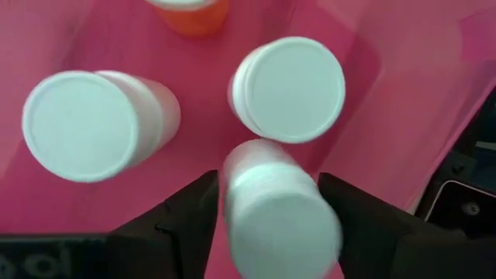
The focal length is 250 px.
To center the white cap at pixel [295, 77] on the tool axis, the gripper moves 0.005 m to the right and 0.047 m up.
